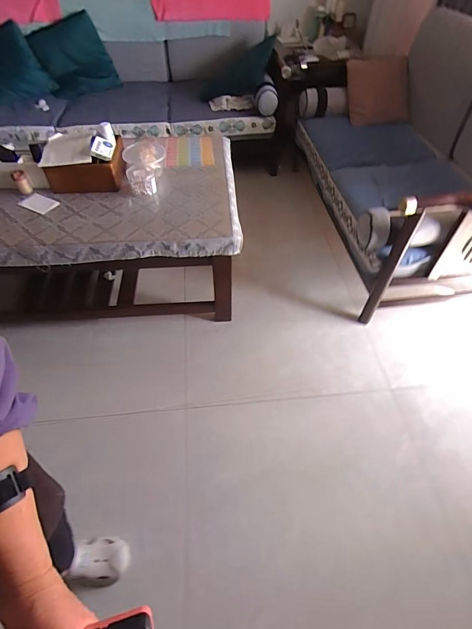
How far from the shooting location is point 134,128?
1.89m

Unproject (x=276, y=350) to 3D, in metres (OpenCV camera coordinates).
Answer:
(0.154, 0.138, 1.295)

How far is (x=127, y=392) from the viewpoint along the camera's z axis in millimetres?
1221

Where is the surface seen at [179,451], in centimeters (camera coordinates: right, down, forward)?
(-18.4, 44.6, 109.5)

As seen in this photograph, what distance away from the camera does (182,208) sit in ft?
3.85

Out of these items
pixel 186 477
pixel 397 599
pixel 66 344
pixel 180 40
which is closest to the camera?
pixel 397 599

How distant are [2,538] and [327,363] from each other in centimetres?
110.4

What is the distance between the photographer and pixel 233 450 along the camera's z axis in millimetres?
1088

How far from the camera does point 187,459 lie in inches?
42.51

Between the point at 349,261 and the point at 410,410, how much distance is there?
679mm

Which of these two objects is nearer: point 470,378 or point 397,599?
point 397,599

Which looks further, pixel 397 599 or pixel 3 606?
pixel 397 599

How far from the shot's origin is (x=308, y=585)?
33.80 inches

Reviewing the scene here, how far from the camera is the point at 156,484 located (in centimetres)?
103.4

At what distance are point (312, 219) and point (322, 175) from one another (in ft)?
0.70

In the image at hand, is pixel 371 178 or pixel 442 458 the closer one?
pixel 442 458

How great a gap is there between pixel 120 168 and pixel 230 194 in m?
0.40

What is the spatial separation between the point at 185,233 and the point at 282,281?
0.68 metres

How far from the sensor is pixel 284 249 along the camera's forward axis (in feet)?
5.53

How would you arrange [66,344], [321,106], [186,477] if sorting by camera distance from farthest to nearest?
1. [321,106]
2. [66,344]
3. [186,477]

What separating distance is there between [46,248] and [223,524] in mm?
996

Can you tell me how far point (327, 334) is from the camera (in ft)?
4.39

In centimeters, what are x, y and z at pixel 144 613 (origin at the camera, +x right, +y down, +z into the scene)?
(-8.7, 28.3, 31.8)
